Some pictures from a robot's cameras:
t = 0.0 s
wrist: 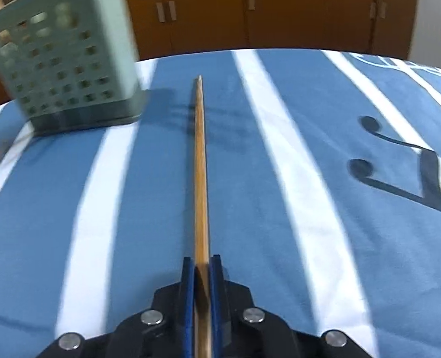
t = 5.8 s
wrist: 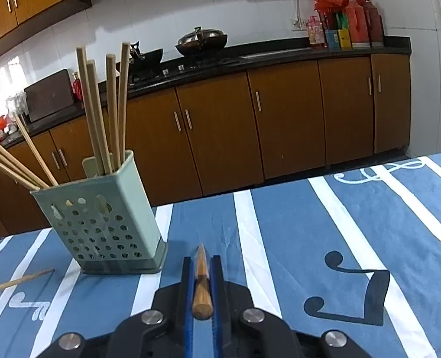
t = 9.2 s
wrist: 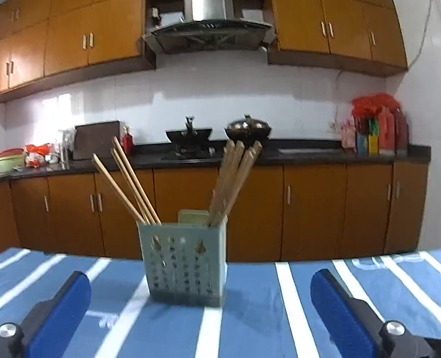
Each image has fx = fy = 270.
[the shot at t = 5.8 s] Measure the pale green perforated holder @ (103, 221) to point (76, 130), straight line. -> About 1.283 m apart.
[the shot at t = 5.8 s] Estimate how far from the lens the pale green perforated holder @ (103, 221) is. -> It's 0.273 m away.
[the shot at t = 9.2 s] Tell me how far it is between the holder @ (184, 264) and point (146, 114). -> Approximately 1.845 m.
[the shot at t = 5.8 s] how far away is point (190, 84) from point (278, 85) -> 0.467 m or so.
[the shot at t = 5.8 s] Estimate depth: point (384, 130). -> Approximately 1.544 m.
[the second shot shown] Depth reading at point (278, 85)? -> Roughly 1.363 m.
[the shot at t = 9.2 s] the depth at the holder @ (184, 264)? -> That's 0.389 m.
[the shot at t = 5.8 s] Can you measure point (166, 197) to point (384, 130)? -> It comes to 1.517 m.
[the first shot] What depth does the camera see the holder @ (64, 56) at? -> Maybe 0.170 m.
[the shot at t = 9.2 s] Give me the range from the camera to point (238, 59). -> Approximately 1.984 m.
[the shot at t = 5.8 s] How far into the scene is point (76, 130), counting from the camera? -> Its depth is about 1.317 m.
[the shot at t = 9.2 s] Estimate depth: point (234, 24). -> 1.519 m, roughly.
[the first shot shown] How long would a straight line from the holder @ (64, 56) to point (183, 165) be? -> ~0.133 m
